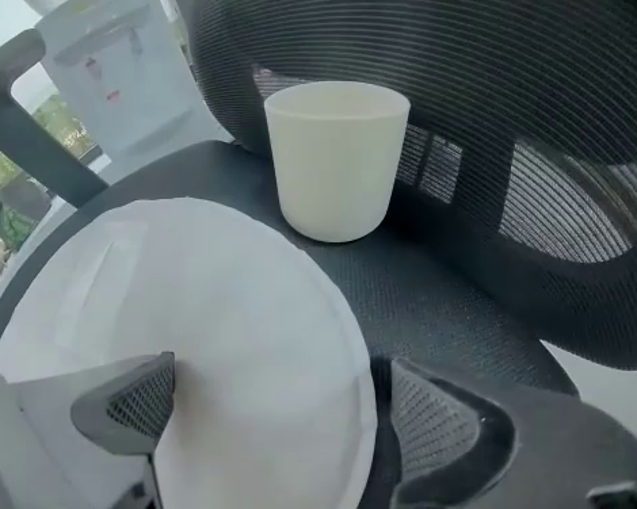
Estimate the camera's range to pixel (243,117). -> I'd estimate 0.191 m.
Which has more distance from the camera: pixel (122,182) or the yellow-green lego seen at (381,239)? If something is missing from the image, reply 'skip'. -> skip
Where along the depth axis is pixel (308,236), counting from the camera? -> It's 0.147 m away.
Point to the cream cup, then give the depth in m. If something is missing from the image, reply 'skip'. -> (336,155), 0.099 m
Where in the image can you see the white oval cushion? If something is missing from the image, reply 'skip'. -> (180,344)
